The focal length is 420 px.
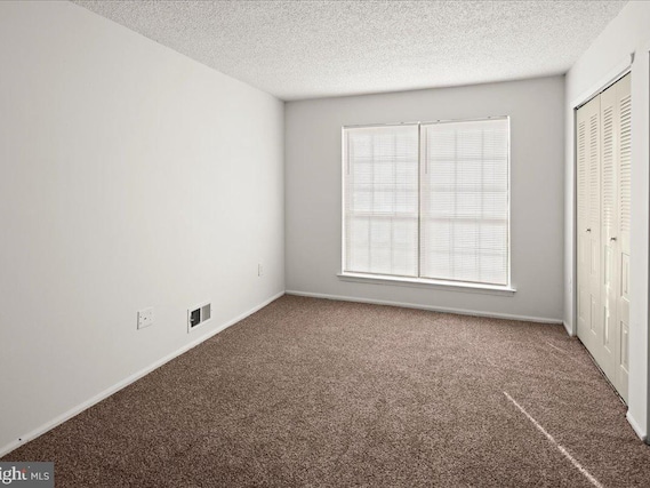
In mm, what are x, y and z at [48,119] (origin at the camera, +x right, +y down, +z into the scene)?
(-1557, -702, 2433)

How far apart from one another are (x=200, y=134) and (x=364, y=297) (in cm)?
264

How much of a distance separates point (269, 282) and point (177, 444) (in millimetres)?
2883

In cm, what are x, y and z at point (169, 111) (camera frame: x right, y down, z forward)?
(-123, -105, 337)

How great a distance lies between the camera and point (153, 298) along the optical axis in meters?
3.28

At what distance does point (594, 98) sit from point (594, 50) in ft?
1.14

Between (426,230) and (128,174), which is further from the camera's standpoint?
(426,230)

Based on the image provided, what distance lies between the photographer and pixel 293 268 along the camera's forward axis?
5.43 metres

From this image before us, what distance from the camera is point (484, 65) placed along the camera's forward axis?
3.72m

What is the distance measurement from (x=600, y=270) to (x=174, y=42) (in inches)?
144

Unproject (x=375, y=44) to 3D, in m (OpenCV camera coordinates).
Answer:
(0.39, -1.53, 3.20)

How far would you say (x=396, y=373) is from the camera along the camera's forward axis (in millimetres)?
3115

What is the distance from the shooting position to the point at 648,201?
2.10m

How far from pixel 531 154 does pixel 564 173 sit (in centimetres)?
37

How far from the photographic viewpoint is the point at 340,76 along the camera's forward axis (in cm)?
407

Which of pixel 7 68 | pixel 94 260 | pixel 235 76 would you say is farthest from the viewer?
pixel 235 76

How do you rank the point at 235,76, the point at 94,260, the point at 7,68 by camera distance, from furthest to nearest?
the point at 235,76
the point at 94,260
the point at 7,68

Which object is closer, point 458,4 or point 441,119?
point 458,4

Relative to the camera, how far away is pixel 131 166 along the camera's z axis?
9.95 ft

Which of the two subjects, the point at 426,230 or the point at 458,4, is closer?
the point at 458,4

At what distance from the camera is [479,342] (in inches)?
147

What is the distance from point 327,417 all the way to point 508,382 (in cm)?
135

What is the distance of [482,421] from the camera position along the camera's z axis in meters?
2.43
